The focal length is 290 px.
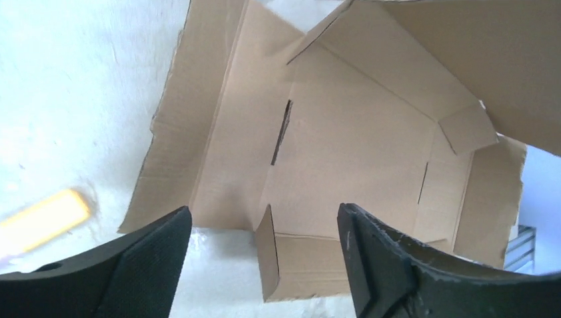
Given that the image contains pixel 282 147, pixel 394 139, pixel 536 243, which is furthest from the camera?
pixel 536 243

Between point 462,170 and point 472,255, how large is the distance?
0.401 feet

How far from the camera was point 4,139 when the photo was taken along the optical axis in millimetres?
184

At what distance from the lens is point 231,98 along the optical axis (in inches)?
8.99

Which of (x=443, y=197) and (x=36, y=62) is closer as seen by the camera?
(x=36, y=62)

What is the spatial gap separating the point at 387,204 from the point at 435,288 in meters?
0.321

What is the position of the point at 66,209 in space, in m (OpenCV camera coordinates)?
(-0.150, 0.036, 0.201)

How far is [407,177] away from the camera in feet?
1.244

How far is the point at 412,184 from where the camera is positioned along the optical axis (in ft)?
1.270

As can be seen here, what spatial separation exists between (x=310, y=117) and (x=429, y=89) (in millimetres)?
160

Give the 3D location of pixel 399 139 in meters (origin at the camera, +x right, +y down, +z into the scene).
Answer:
(0.151, -0.024, 0.359)

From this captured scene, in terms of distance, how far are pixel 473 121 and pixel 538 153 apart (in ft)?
1.074

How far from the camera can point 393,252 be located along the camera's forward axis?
0.081 m

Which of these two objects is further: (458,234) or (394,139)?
(458,234)

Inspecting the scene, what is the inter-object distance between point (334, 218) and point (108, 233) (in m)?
0.209

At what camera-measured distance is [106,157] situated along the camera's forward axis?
0.698 feet

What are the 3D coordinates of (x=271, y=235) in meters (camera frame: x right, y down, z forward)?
(-0.008, 0.065, 0.246)

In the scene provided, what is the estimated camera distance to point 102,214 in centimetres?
21.3

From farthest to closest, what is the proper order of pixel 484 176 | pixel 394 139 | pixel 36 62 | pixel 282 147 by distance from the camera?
pixel 484 176 > pixel 394 139 > pixel 282 147 > pixel 36 62

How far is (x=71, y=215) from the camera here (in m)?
0.202

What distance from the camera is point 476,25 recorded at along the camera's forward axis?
217 millimetres

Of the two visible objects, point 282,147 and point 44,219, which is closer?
point 44,219

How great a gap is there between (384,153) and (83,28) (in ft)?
1.031
